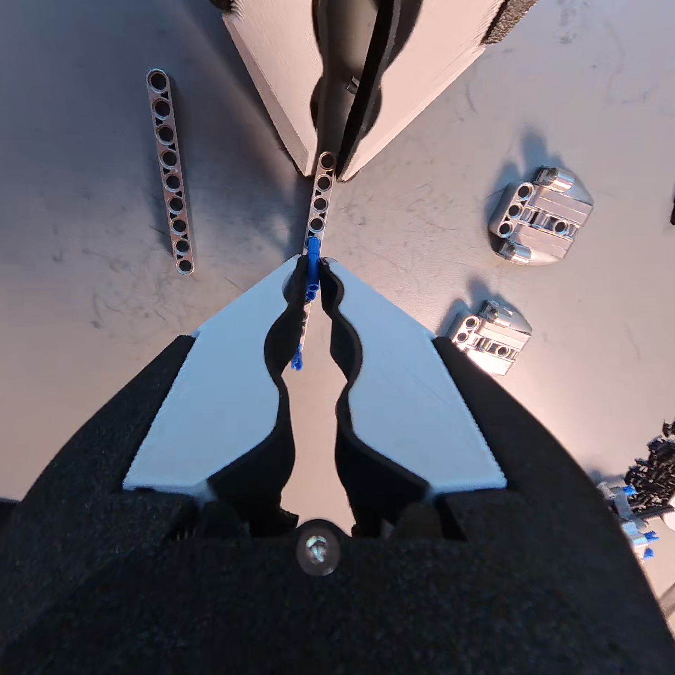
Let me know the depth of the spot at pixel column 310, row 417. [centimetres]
That's 20.8 cm.

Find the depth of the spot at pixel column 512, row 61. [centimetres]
Approximately 14.0 cm.

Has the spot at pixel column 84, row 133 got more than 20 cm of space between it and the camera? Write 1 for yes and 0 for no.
0

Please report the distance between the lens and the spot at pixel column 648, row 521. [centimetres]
Looks like 30.2 cm.

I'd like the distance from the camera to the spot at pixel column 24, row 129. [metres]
Estimated at 0.124 m.

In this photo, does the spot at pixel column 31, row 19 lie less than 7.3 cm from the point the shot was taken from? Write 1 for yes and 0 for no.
0

